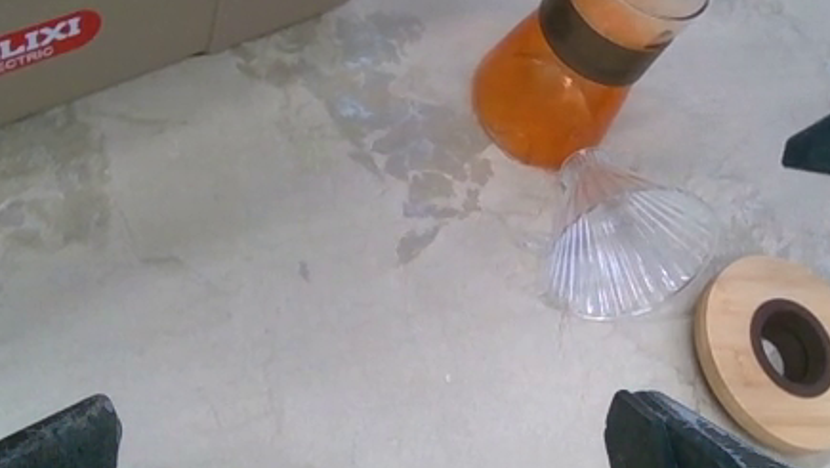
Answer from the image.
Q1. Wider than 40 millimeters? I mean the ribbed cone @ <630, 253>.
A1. yes

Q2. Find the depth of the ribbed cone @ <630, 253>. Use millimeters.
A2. 497 millimeters

